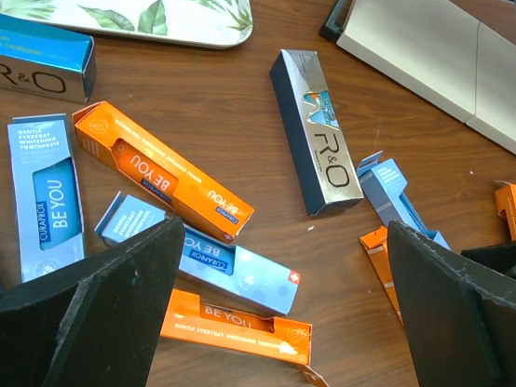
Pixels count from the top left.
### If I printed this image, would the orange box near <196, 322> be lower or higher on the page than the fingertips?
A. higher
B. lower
B.

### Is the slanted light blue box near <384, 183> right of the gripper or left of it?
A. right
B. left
A.

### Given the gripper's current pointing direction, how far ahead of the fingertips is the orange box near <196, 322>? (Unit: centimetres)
1.1 cm

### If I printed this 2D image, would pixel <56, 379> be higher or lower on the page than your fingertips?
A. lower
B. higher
A.

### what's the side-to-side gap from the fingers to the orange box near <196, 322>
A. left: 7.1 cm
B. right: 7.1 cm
A.

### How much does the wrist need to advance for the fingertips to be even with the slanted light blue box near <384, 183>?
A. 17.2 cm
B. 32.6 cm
A.

